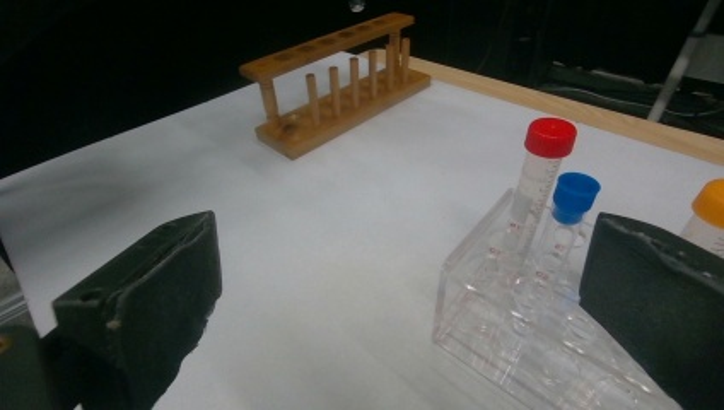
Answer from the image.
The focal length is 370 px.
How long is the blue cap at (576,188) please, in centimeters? The estimate for the length of the blue cap at (576,188) is 2.2 centimeters.
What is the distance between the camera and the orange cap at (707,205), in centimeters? The camera sees the orange cap at (707,205) at a depth of 14.2 centimeters.
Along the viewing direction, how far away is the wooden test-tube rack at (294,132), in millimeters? The distance from the camera to the wooden test-tube rack at (294,132) is 405 millimeters.
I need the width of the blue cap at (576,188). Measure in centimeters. Edge to edge, the blue cap at (576,188) spans 1.5 centimeters.
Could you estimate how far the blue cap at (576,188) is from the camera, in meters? The camera is separated from the blue cap at (576,188) by 0.154 meters.
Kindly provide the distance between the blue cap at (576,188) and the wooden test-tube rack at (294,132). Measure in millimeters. The distance of the blue cap at (576,188) from the wooden test-tube rack at (294,132) is about 307 millimeters.
